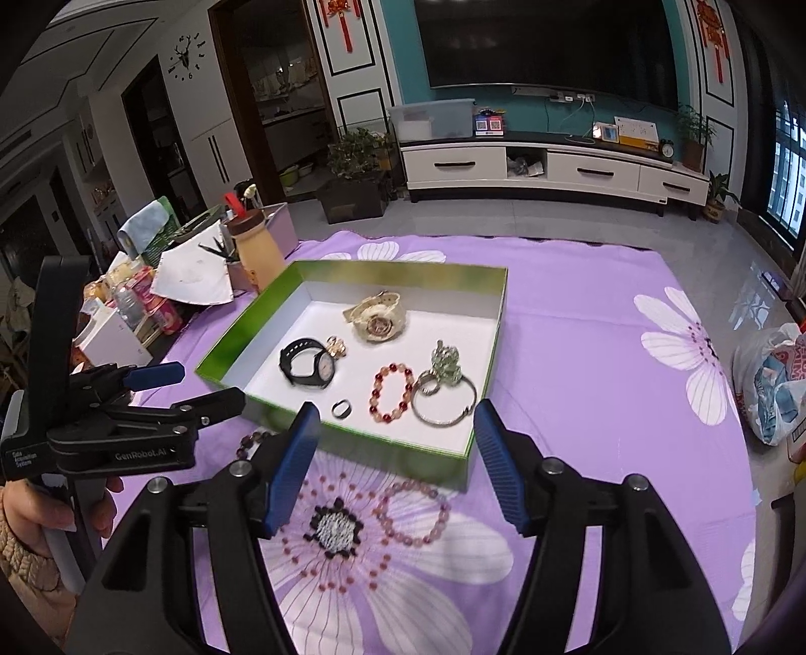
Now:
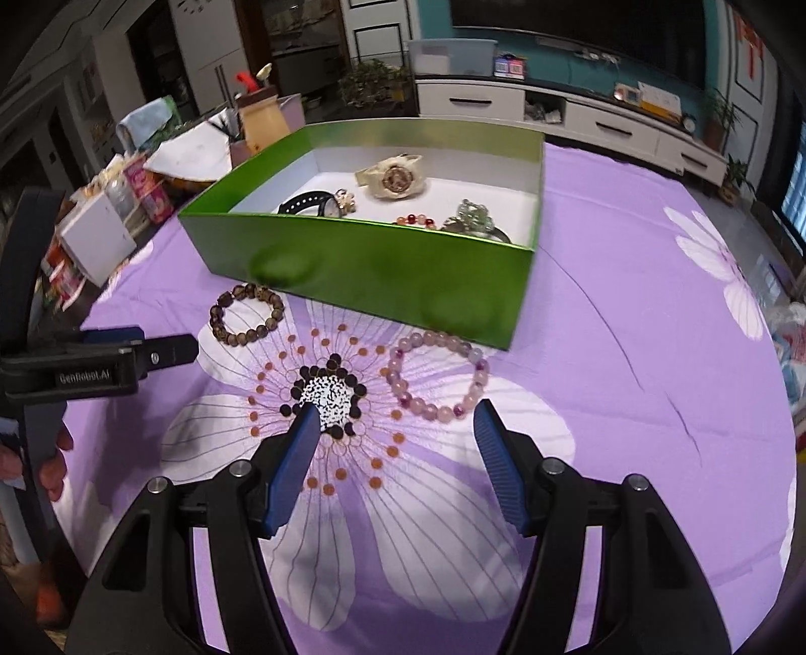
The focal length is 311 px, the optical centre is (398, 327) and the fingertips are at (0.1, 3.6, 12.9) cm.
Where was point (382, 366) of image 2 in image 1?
[373, 508]
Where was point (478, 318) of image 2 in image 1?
[442, 470]
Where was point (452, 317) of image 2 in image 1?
[423, 469]
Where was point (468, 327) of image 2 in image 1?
[435, 476]
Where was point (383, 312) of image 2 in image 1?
[373, 463]
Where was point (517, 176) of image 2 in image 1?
[484, 307]
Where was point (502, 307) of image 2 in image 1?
[461, 461]
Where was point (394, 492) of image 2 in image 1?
[386, 591]
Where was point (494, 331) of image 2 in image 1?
[455, 479]
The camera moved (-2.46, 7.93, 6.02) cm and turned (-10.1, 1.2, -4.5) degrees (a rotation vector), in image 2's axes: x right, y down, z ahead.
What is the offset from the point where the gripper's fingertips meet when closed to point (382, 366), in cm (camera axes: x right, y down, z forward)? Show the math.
In image 1: (373, 508)
Lens distortion: too large to triangulate
Depth by eye ~ 18.0 cm
Right of the camera = (x - centre x) * depth / focal length = (382 - 398) * 18.0 / 311 = -0.9 cm
Down from the camera = (y - centre y) * depth / focal length = (366 - 327) * 18.0 / 311 = 2.3 cm
Offset = (right, down, depth) - fingertips = (-0.9, 2.3, 18.0) - (0.1, 3.6, 12.9) = (-1.0, -1.3, 5.1) cm
Between the fingers? no
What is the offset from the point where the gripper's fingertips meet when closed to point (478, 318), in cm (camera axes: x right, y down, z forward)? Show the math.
In image 1: (442, 470)
Lens distortion: too large to triangulate
Depth by eye ~ 16.4 cm
Right of the camera = (x - centre x) * depth / focal length = (478 - 398) * 16.4 / 311 = 4.2 cm
Down from the camera = (y - centre y) * depth / focal length = (318 - 327) * 16.4 / 311 = -0.5 cm
Offset = (right, down, depth) - fingertips = (4.2, -0.5, 16.4) - (0.1, 3.6, 12.9) = (4.1, -4.1, 3.5) cm
Between the fingers? no
